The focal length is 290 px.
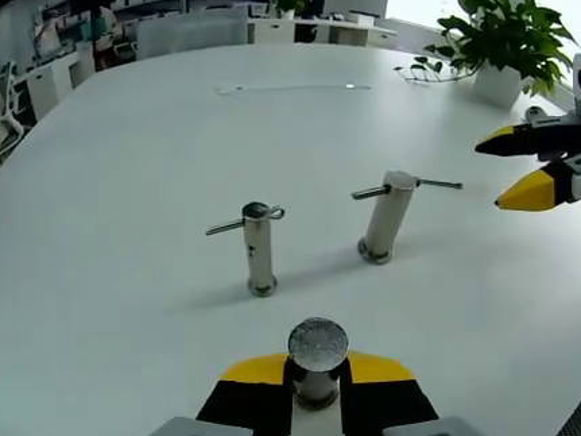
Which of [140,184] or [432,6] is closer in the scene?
[140,184]

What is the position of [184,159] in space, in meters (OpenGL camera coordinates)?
(-0.114, 0.062, -0.286)

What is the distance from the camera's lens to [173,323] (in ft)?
0.504

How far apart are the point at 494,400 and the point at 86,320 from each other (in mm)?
265

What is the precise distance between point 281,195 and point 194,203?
0.075 metres

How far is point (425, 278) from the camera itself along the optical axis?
0.601 feet

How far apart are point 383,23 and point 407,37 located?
589 millimetres

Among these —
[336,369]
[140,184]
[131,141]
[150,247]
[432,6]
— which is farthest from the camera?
[432,6]

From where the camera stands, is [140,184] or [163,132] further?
[163,132]

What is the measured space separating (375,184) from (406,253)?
8.6cm

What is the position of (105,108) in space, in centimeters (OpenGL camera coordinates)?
(-35.6, 21.0, -43.3)

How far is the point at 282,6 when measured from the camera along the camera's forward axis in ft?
8.375

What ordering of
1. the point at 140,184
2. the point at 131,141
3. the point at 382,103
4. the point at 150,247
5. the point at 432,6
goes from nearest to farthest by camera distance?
the point at 150,247
the point at 140,184
the point at 131,141
the point at 382,103
the point at 432,6

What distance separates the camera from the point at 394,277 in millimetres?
184

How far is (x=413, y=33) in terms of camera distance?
276.8 centimetres

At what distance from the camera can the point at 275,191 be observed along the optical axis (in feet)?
0.818

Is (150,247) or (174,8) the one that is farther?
(174,8)

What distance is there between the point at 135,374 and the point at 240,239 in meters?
0.119

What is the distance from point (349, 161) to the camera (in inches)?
11.48

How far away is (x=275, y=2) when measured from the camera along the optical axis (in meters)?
2.589

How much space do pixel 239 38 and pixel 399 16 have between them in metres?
3.345

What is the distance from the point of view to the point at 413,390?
0.068 m

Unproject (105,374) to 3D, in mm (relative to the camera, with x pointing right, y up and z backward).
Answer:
(-111, -89, -123)
